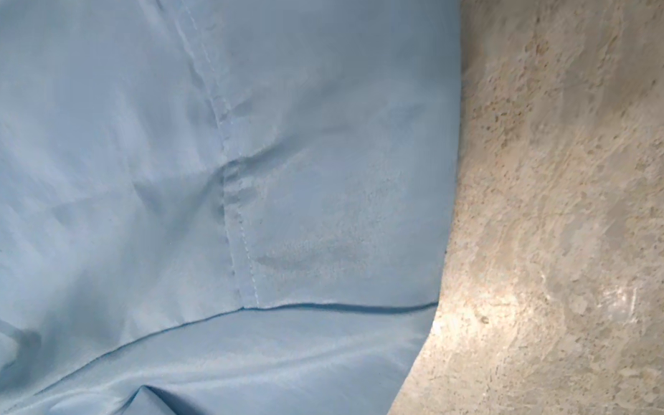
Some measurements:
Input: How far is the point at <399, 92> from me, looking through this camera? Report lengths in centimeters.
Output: 17.4 cm
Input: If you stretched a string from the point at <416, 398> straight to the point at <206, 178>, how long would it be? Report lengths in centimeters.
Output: 12.4 cm
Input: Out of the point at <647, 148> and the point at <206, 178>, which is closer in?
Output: the point at <647, 148>
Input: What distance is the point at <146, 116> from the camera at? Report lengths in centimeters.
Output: 19.7 cm
